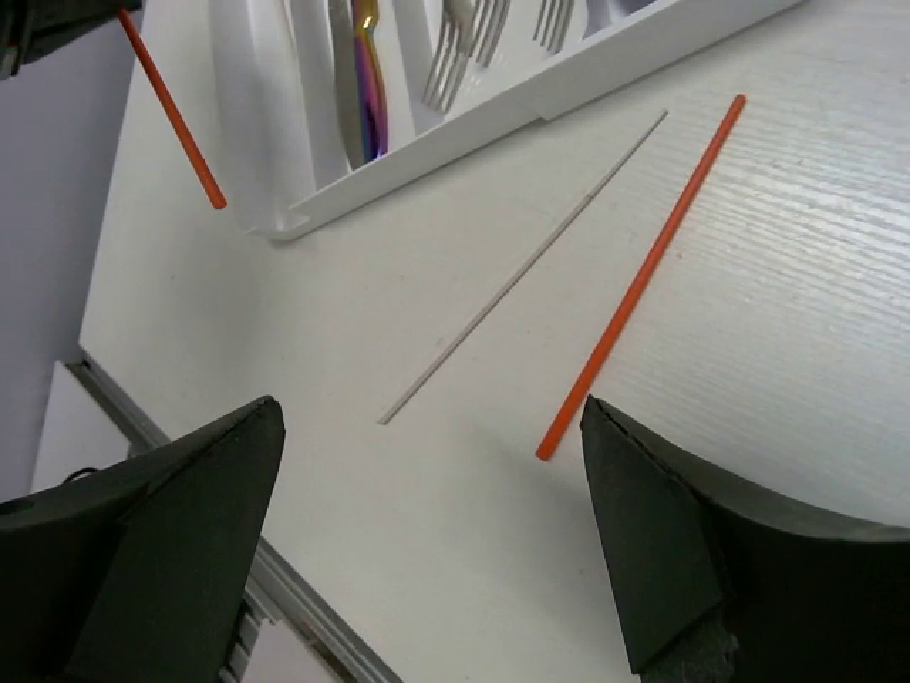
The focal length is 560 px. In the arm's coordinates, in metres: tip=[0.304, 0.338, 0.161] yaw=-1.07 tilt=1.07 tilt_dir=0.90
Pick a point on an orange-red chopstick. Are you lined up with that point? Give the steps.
Orange-red chopstick: pixel (573, 401)
Where the gripper would land, going straight down: (616, 399)
Offset right in the image ~ -0.022 m
Offset up in the image ~ -0.002 m
Image right, in the arm's axes = (cos(yaw), sin(yaw)) = (cos(-1.07), sin(-1.07)) = (0.480, -0.877)
Image up, in the arm's axes = (-sin(yaw), cos(yaw)) = (0.877, 0.480)
Move = offset right * image right + offset up * image up = -0.022 * (0.480, -0.877) + (-0.002) * (0.877, 0.480) = (-0.012, 0.018) m
Target = tip + move = (0.304, 0.338) + (-0.012, 0.018) = (0.292, 0.356) m
Distance to move = sqrt((-0.012)**2 + 0.018**2) = 0.022 m
Lined up (within 0.02 m)? 0.022 >= 0.02, so no
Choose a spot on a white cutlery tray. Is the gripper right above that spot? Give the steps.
White cutlery tray: pixel (292, 181)
Where the gripper would land, going straight down: (616, 399)
Offset right in the image ~ -0.232 m
Offset up in the image ~ 0.151 m
Image right, in the arm's axes = (cos(yaw), sin(yaw)) = (cos(-1.07), sin(-1.07)) = (0.480, -0.877)
Image up, in the arm's axes = (-sin(yaw), cos(yaw)) = (0.877, 0.480)
Move = offset right * image right + offset up * image up = -0.232 * (0.480, -0.877) + 0.151 * (0.877, 0.480) = (0.021, 0.276) m
Target = tip + move = (0.304, 0.338) + (0.021, 0.276) = (0.325, 0.614) m
Distance to move = sqrt(0.021**2 + 0.276**2) = 0.277 m
Lined up (within 0.02 m)? 0.277 >= 0.02, so no
